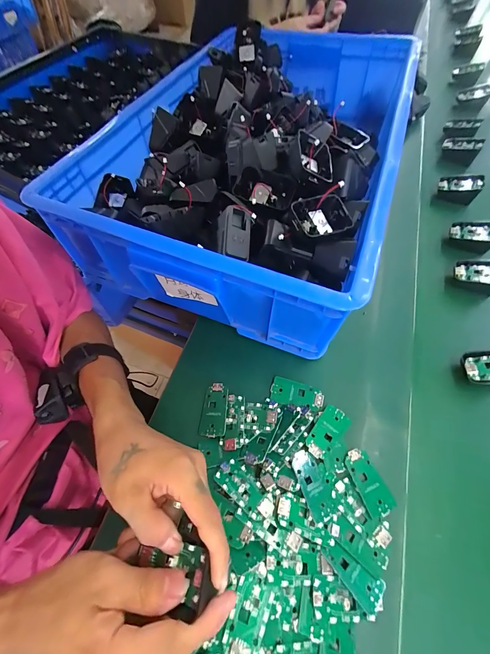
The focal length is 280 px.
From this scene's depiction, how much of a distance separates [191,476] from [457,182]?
2.175ft

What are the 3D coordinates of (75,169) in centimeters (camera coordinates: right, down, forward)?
(-21.9, -20.3, 36.6)

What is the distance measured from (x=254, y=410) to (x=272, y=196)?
25.7cm

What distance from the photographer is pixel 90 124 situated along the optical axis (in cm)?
67.7

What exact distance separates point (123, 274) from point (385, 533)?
16.75 inches

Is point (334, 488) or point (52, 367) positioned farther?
point (52, 367)

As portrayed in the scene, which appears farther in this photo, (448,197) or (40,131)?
(40,131)

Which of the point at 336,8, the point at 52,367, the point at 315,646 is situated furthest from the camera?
the point at 336,8

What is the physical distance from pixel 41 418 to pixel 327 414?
312 mm

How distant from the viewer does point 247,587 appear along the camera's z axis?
0.807 ft

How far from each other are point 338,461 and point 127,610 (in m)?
0.225

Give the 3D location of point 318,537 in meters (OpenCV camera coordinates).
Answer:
(0.070, 0.201, 0.272)

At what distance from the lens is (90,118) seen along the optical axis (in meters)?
0.695

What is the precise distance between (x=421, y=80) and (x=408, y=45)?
0.183 metres

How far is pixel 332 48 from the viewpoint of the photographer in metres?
0.579

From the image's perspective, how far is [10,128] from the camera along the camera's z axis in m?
0.622

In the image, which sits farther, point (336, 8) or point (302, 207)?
point (336, 8)

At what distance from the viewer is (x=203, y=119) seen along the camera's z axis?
48.0 cm

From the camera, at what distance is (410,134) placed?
2.122 feet

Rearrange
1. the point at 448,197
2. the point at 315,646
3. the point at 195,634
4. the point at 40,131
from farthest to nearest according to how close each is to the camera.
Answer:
the point at 40,131 > the point at 448,197 > the point at 315,646 > the point at 195,634

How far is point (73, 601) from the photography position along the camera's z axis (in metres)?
0.176

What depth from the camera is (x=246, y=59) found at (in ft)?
1.727

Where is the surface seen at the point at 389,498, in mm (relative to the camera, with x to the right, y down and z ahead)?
(150, 179, 297)
